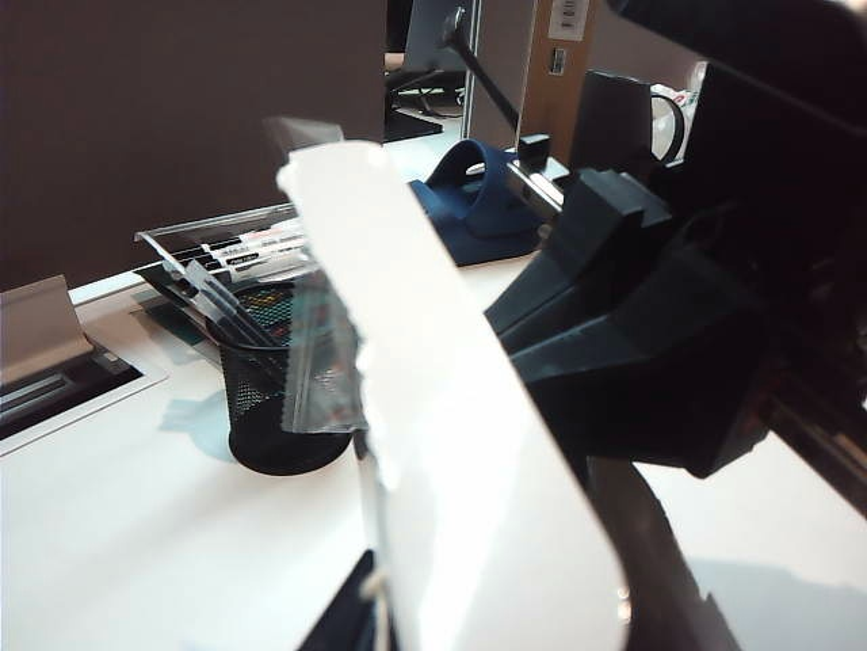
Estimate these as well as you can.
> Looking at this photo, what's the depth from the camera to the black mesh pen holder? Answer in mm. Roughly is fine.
375 mm.
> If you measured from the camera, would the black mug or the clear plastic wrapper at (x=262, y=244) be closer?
The clear plastic wrapper.
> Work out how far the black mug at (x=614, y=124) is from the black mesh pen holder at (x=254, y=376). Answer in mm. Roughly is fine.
639 mm.
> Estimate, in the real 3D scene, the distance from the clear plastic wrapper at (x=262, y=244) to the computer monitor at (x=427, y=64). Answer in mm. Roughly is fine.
859 mm.
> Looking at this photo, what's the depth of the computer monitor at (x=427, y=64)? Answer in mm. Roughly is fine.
1249 mm.
